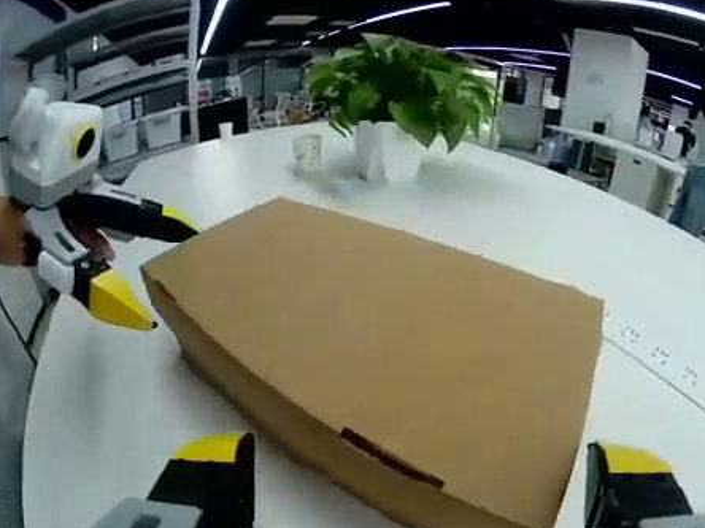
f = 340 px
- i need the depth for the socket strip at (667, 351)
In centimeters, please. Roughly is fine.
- 22 cm
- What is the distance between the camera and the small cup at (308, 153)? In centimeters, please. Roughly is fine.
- 73 cm
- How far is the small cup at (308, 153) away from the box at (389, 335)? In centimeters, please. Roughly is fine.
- 66 cm
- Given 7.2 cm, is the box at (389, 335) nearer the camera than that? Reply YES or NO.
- NO
